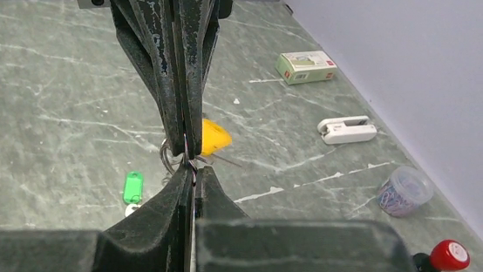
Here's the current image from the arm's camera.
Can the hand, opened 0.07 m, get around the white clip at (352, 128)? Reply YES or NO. YES
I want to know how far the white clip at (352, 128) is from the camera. 58.4 cm
